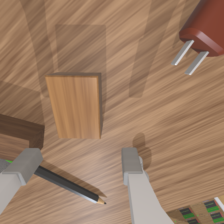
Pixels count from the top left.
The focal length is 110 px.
I'd like the distance from the camera to the charger at column 203, row 33. Roughly is fine.
=> about 62 mm
Quick check: how far is the pencil at column 67, row 185 from the block at column 76, row 104? Roughly is fine.
=> about 114 mm
Compare the pencil at column 67, row 185 with the block at column 76, row 104: which one is closer to the camera?
=> the block
How far away from the viewer does the spot at pixel column 110, row 106 sit? Roughly is fine.
=> about 103 mm
